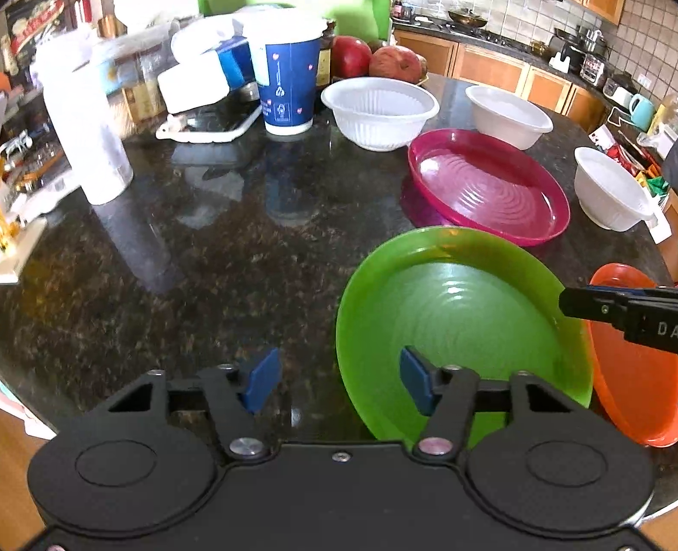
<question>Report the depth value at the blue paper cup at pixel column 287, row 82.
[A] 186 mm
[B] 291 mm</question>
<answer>[B]</answer>
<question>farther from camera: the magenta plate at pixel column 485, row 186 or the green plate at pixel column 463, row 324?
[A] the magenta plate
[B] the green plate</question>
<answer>[A]</answer>
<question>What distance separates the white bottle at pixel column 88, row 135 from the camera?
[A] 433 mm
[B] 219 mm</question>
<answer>[B]</answer>
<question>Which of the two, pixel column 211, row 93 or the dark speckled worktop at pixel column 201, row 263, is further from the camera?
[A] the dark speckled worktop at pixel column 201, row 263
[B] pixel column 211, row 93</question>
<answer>[B]</answer>
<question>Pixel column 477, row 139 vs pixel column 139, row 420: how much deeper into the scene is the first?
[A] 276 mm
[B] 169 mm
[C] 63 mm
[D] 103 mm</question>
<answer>[A]</answer>
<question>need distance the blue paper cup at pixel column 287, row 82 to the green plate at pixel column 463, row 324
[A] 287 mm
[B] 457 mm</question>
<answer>[A]</answer>
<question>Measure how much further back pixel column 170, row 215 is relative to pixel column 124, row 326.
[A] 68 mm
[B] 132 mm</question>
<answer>[A]</answer>
